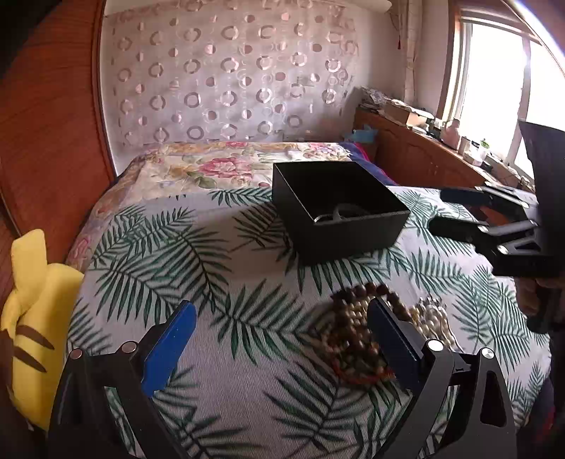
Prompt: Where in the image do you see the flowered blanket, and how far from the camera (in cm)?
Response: 212,166, 101.7 centimeters

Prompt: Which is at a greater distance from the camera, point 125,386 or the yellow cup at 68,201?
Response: No yellow cup in view

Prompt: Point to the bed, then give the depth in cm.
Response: 170,268, 20.2 centimeters

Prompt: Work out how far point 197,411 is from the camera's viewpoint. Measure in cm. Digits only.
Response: 11.0

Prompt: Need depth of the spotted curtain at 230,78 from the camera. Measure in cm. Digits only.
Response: 144.4

